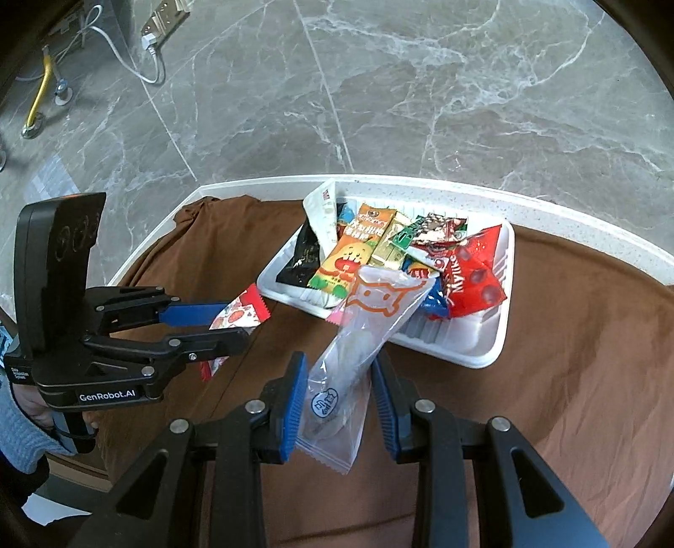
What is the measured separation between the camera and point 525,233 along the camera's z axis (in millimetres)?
258

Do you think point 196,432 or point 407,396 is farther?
point 407,396

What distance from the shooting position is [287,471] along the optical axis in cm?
18.8

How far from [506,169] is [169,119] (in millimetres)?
651

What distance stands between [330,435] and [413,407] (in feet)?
0.179

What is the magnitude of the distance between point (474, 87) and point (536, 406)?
1.023 ft

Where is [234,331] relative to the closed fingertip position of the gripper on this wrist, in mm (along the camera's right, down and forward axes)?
(-67, -11, 21)

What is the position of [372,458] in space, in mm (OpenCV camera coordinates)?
(27, 140, 181)

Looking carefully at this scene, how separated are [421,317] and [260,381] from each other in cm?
18.0

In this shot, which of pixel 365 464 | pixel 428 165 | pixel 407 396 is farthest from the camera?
pixel 428 165

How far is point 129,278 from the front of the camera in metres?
0.448

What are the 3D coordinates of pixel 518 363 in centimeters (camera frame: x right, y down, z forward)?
(16.6, 6.8, 18.9)

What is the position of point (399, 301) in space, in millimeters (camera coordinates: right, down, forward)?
(31, 6, 130)

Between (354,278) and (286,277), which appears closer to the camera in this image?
(354,278)

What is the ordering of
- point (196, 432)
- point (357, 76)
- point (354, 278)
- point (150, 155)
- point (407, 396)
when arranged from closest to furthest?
1. point (196, 432)
2. point (407, 396)
3. point (354, 278)
4. point (357, 76)
5. point (150, 155)

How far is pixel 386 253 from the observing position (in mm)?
259

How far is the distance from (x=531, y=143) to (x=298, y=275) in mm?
318

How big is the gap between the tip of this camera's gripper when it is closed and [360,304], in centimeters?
3.1

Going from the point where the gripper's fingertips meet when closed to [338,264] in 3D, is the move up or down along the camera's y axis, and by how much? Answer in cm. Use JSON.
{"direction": "up", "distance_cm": 6.2}

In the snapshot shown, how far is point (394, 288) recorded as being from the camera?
0.445ft

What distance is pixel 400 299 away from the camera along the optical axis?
131 mm

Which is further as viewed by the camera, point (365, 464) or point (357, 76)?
point (357, 76)

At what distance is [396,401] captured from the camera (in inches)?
3.14

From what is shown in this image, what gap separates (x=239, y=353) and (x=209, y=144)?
0.483m

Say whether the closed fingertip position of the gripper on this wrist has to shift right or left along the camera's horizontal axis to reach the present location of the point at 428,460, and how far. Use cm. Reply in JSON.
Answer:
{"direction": "right", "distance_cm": 2.3}

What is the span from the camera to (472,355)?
0.611 feet

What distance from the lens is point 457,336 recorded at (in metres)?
0.227
